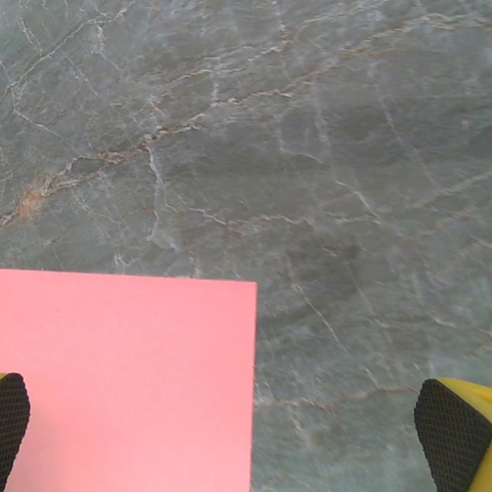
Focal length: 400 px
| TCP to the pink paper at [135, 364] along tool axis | 2.3 in |
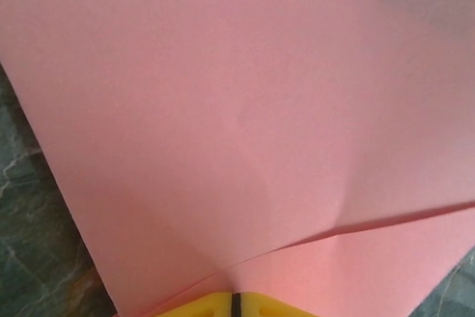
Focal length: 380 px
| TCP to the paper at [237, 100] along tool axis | 1.2 in |
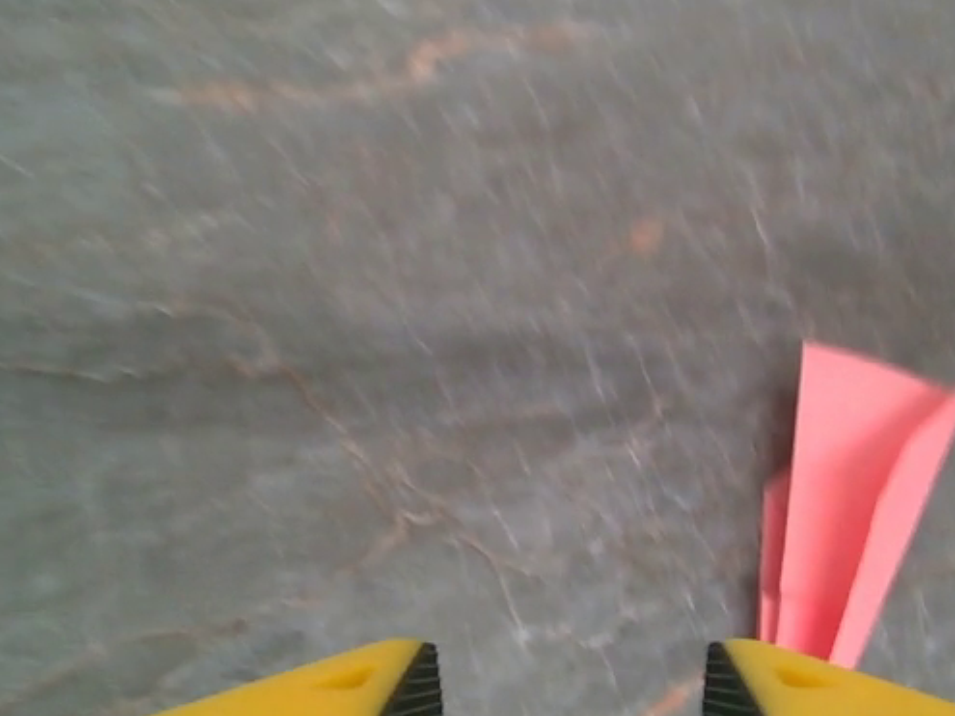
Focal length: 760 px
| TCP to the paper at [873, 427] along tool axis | 8.3 in |
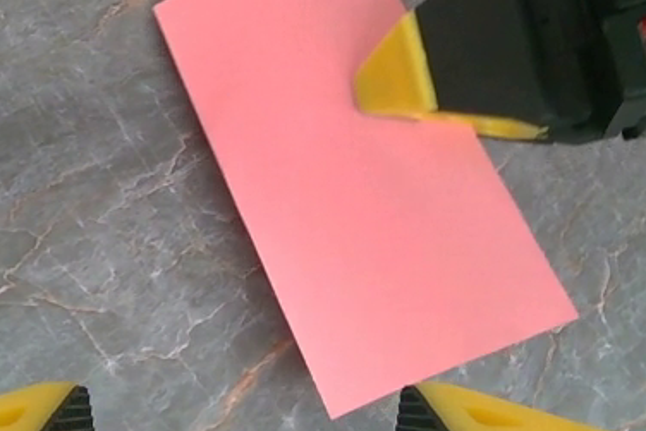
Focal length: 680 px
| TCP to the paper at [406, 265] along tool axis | 5.4 in |
